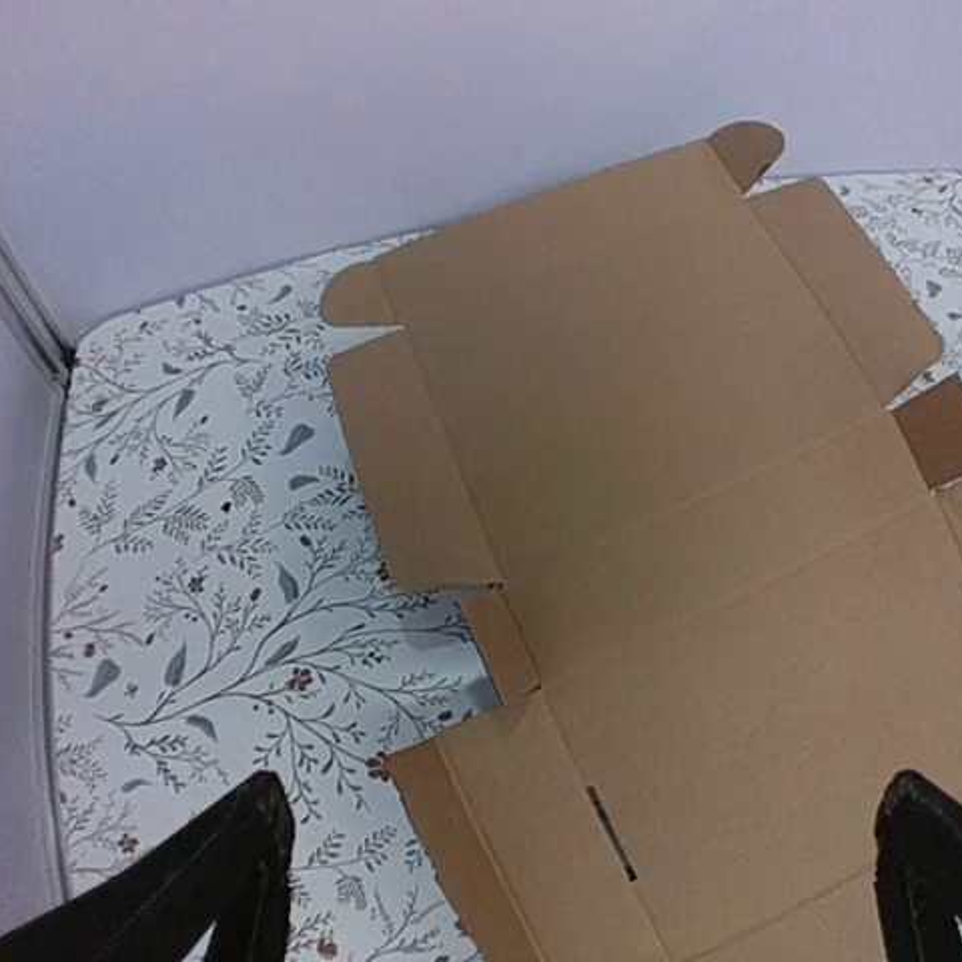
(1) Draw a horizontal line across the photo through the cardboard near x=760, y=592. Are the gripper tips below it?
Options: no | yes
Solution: yes
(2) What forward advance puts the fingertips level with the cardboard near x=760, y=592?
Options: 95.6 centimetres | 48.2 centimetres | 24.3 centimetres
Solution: 24.3 centimetres
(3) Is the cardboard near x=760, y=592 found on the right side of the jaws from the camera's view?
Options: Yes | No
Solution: Yes
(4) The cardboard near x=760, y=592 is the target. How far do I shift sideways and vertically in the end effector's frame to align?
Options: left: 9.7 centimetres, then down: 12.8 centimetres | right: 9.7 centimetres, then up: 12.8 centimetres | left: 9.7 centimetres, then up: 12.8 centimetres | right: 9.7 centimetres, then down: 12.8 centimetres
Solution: right: 9.7 centimetres, then down: 12.8 centimetres
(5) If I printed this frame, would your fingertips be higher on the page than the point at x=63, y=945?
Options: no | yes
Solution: yes
